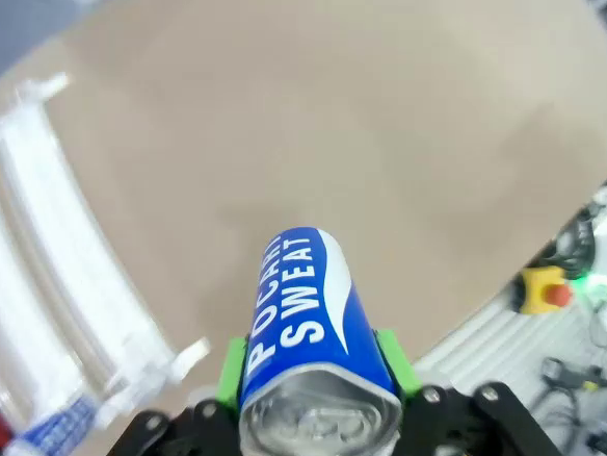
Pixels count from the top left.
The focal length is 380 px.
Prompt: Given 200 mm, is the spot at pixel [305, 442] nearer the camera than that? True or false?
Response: True

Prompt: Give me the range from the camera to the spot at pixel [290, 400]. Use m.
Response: Looks like 0.098 m.

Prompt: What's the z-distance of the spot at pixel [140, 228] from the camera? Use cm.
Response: 38.2 cm or so.

